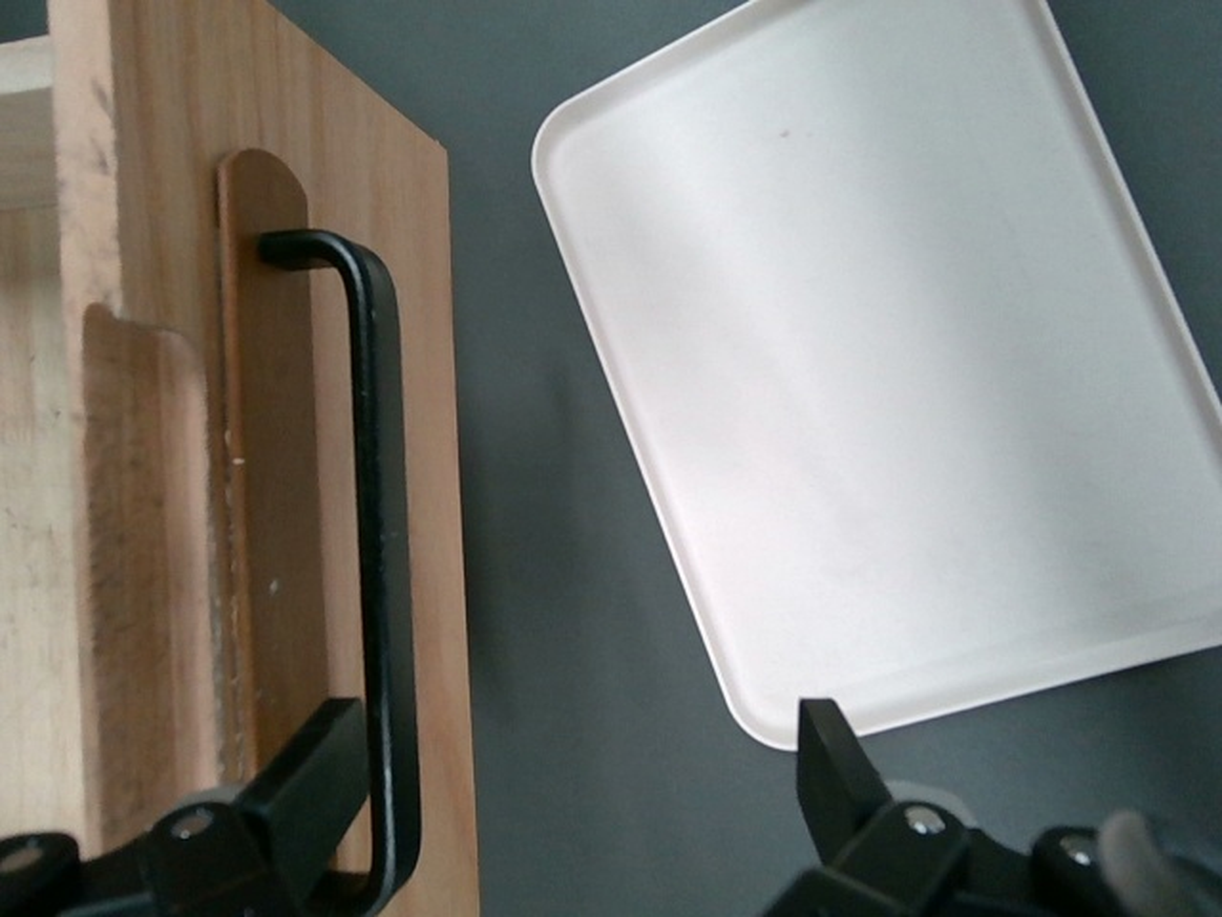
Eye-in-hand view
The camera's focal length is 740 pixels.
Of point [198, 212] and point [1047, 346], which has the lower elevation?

Point [1047, 346].

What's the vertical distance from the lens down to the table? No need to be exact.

17 in.

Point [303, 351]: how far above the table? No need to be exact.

10 in.

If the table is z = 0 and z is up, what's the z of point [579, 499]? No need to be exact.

0 in.

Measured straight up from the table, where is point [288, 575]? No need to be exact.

11 in.

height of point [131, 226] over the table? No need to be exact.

12 in.

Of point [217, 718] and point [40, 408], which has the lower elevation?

Point [40, 408].

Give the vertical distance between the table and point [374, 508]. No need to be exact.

11 in.

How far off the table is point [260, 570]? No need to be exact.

11 in.

